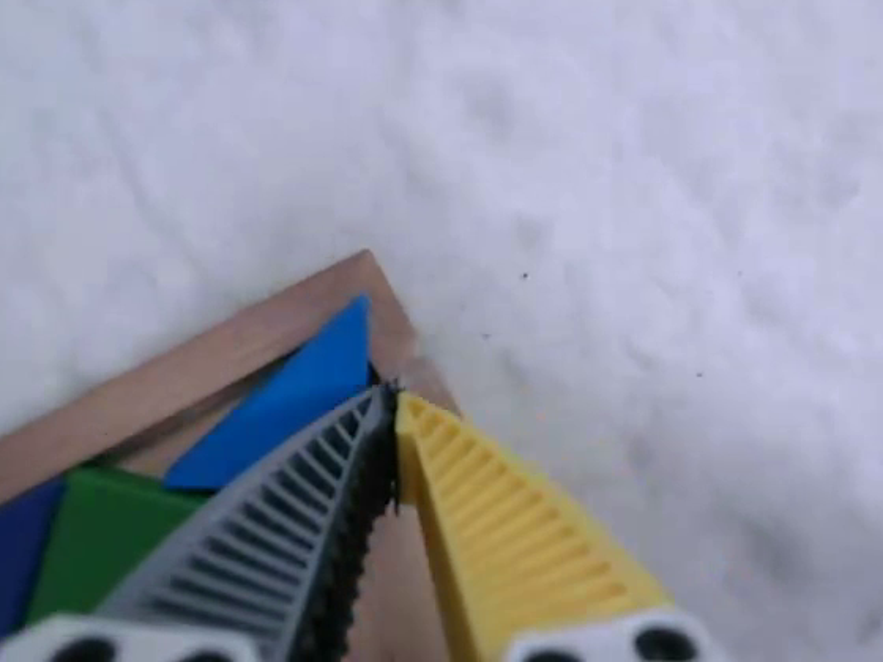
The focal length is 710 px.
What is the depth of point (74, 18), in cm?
13.3
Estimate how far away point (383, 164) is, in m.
0.138
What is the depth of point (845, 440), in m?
0.147
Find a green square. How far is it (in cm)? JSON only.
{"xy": [114, 516], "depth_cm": 11.6}
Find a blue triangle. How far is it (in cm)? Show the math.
Position in the image: (325, 374)
Edges: (201, 487), (367, 337)
Size in the image = sqrt((367 - 201)^2 + (487 - 337)^2) = 224 px
Physical size ≈ 3.7 cm
Distance from the camera = focal length * physical size / size in the image = 710 * 3.7 / 224 = 11.7 cm
